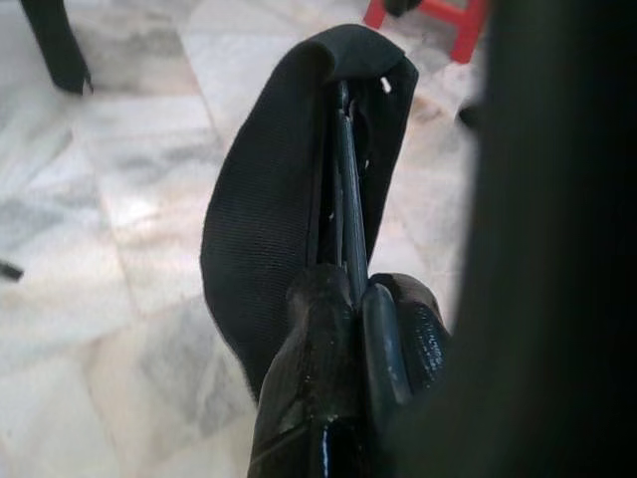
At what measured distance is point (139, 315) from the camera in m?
0.76

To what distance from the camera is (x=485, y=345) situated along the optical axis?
6.4 centimetres

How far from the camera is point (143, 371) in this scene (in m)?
0.72

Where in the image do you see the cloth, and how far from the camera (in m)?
(258, 200), 0.129 m

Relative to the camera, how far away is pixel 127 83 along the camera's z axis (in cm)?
97.3

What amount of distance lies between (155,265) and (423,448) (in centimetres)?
82.3

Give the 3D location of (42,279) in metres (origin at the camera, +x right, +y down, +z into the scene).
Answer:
(-0.532, 0.075, 0.765)

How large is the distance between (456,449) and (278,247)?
0.249 feet

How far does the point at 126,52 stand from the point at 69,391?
80.2cm

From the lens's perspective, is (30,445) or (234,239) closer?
(234,239)

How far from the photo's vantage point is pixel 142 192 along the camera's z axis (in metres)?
0.87

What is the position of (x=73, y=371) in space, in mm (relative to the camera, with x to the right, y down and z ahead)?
(-438, 232, 708)

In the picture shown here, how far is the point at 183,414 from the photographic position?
27.84 inches

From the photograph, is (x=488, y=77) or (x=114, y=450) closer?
(x=488, y=77)

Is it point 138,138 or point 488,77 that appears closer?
point 488,77

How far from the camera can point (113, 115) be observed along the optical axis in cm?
93.3

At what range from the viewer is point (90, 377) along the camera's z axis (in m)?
0.71

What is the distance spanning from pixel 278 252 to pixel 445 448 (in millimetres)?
74
